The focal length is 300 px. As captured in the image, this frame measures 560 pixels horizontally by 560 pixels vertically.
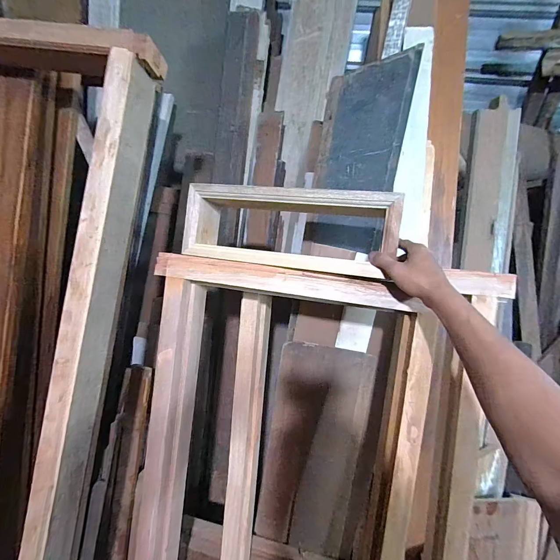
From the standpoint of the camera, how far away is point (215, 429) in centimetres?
116.1

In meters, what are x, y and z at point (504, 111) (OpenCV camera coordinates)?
(0.668, -0.503, 0.887)

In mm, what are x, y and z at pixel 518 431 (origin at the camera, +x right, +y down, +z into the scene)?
(260, 165, 324)

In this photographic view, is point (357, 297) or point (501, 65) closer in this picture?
point (357, 297)

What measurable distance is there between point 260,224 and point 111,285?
1.799ft

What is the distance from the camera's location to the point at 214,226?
688 millimetres

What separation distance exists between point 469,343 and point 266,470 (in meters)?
0.75

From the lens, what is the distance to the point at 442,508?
0.64 meters

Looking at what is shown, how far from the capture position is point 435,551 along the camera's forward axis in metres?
0.66

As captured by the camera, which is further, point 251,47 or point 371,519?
point 251,47

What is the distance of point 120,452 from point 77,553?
60.7cm

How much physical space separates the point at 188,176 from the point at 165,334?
92.1 cm

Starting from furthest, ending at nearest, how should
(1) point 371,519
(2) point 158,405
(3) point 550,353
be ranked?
1. (3) point 550,353
2. (1) point 371,519
3. (2) point 158,405

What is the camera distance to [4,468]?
2.842 ft

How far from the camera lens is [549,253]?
1012 mm

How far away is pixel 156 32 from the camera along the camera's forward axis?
4.493 feet

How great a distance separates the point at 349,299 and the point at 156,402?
1.495ft

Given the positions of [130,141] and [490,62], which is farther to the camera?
[490,62]

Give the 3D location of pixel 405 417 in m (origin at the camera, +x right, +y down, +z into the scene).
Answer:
(0.223, 0.244, 0.528)

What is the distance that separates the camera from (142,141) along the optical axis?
69.3 centimetres

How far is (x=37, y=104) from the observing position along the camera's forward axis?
0.84m

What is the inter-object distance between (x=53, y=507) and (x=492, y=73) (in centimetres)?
227.5

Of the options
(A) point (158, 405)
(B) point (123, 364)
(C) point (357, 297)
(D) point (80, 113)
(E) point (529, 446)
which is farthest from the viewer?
(B) point (123, 364)
